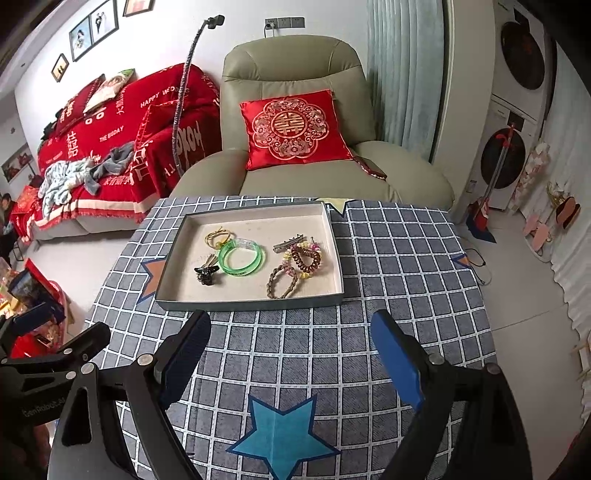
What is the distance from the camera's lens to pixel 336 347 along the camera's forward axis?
283mm

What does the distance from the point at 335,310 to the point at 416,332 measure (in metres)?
0.130

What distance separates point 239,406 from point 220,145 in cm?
140.2

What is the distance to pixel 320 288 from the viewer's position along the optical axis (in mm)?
346

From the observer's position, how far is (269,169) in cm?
80.7

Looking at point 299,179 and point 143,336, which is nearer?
point 143,336

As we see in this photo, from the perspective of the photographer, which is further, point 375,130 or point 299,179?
point 375,130

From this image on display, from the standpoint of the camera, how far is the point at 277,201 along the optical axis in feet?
1.644

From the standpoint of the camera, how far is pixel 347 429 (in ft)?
0.677

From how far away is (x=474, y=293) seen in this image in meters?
0.302

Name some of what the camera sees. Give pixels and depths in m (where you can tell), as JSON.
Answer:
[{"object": "yellow tie", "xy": [218, 236]}, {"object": "green bangle", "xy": [242, 259]}, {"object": "braided band", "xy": [283, 283]}, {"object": "metal clip", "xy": [288, 244], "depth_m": 0.399}, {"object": "tray", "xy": [166, 284], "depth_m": 0.345}, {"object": "black clip", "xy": [205, 275], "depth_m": 0.349}]

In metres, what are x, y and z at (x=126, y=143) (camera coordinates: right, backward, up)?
(-1.175, -1.184, 0.782)

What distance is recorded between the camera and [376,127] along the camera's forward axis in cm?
103.8

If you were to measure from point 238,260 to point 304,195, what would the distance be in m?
0.352

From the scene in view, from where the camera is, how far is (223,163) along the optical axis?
2.671 ft

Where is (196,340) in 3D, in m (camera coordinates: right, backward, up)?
(-0.045, -0.097, -0.042)

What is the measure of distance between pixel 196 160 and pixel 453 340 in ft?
4.202

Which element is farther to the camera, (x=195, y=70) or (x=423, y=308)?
(x=195, y=70)
